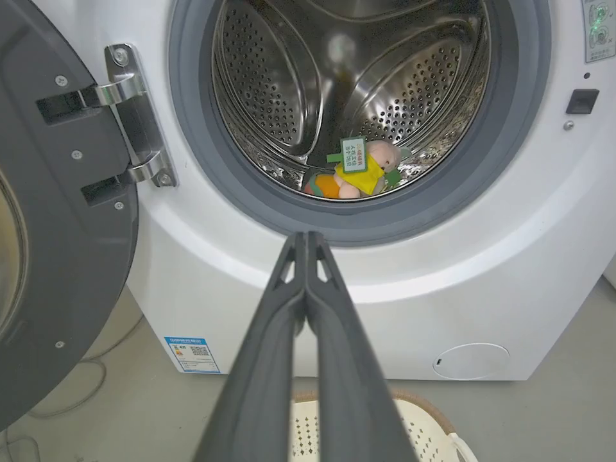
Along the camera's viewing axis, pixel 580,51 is 243 millimeters out.
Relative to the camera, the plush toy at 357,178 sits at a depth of 473 millimeters.
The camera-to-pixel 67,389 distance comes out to 594 millimeters.
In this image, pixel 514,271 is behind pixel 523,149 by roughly 66 millimeters.
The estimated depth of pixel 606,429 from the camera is 470 millimeters.
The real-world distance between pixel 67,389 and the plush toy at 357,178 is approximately 667 millimeters.
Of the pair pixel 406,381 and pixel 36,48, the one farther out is pixel 406,381.
